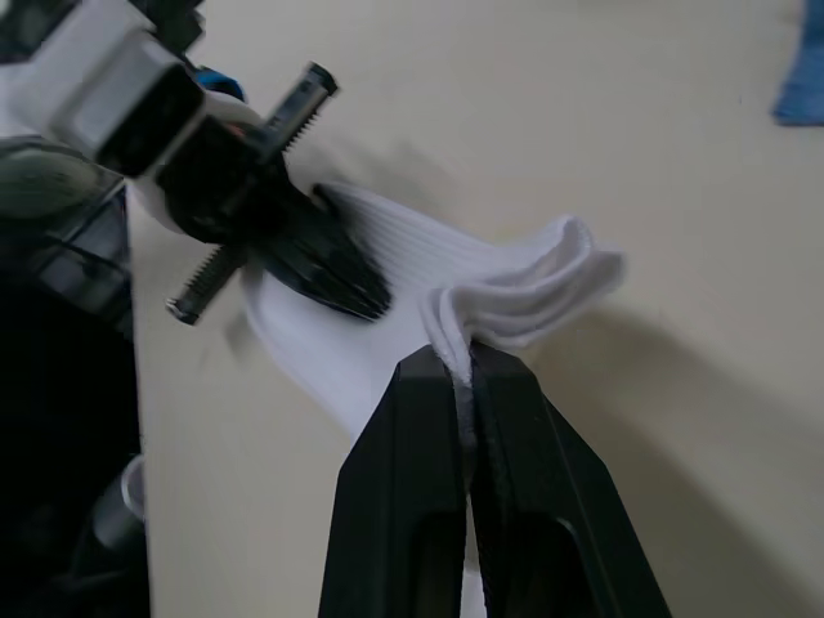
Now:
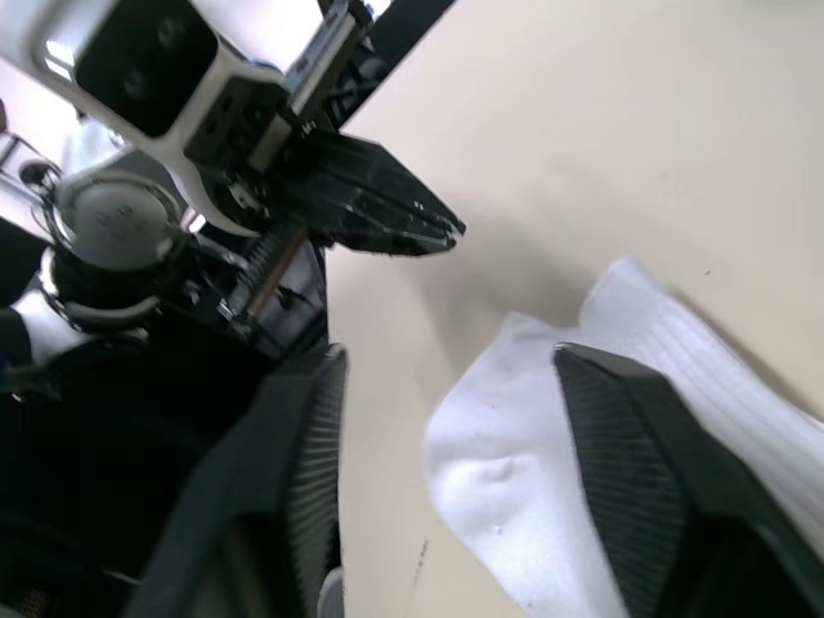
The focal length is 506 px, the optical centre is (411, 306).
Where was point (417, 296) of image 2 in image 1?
hidden
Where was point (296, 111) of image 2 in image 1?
moved
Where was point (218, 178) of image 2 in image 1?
moved
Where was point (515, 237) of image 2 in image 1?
hidden
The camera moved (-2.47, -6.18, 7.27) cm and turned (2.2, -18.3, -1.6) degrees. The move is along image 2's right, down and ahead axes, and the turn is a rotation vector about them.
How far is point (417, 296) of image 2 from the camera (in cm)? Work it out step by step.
Match in image 1: hidden, so can't triangulate
Depth by eye ≈ 27.7 cm
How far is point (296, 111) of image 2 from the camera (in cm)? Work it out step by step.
Match in image 1: it moved, so can't triangulate
Depth by eye ≈ 16.8 cm
